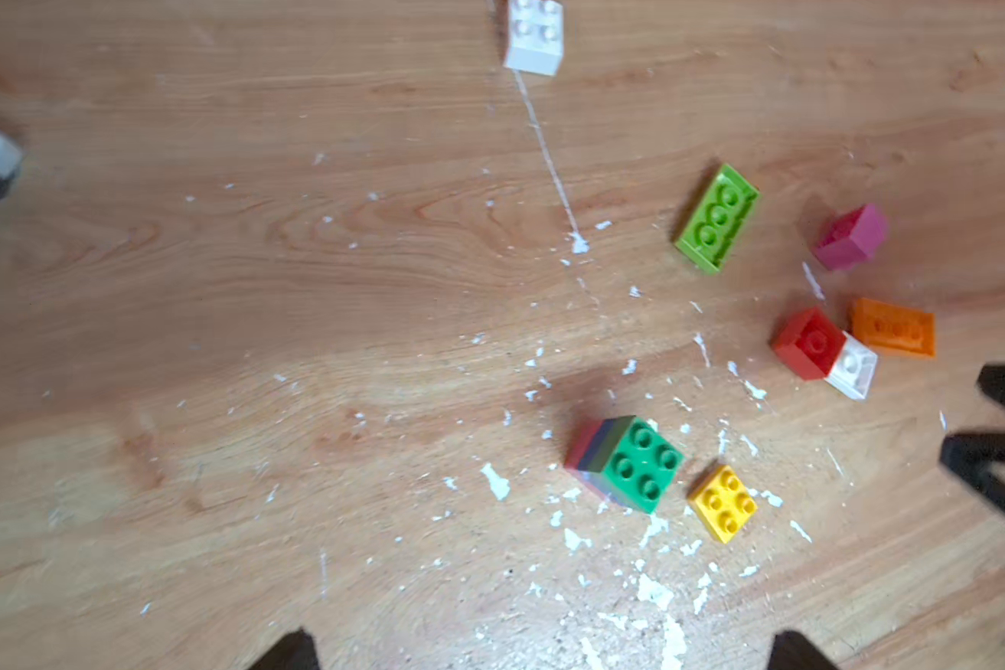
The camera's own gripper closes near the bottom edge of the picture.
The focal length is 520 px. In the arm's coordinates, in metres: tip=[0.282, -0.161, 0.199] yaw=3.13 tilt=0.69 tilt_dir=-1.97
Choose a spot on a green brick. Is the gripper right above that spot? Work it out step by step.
Green brick: pixel (641, 462)
Where the gripper would land: (436, 530)
Error right in the image ≈ 0.088 m
Error up in the image ≈ 0.032 m
Image right, in the arm's axes = (cos(yaw), sin(yaw)) = (cos(3.13), sin(3.13)) = (-1.000, 0.012)
Image up, in the arm's axes = (-sin(yaw), cos(yaw)) = (-0.012, -1.000)
Move = error right · image right + error up · image up = 0.088 · (-1.000, 0.012) + 0.032 · (-0.012, -1.000) = (-0.088, -0.031) m
Goal = tip + move = (0.282, -0.161) + (-0.088, -0.031) = (0.194, -0.192) m
Length of the move = √((-0.088)² + (-0.031)²) = 0.093 m
Lined up (within 0.02 m)? 0.093 ≥ 0.02, so no
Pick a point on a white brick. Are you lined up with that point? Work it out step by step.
White brick: pixel (533, 34)
Where the gripper would land: (436, 530)
Error right in the image ≈ 0.046 m
Error up in the image ≈ 0.262 m
Image right, in the arm's axes = (cos(yaw), sin(yaw)) = (cos(3.13), sin(3.13)) = (-1.000, 0.012)
Image up, in the arm's axes = (-sin(yaw), cos(yaw)) = (-0.012, -1.000)
Move = error right · image right + error up · image up = 0.046 · (-1.000, 0.012) + 0.262 · (-0.012, -1.000) = (-0.049, -0.261) m
Goal = tip + move = (0.282, -0.161) + (-0.049, -0.261) = (0.233, -0.422) m
Length of the move = √((-0.049)² + (-0.261)²) = 0.266 m
Lined up (within 0.02 m)? 0.266 ≥ 0.02, so no
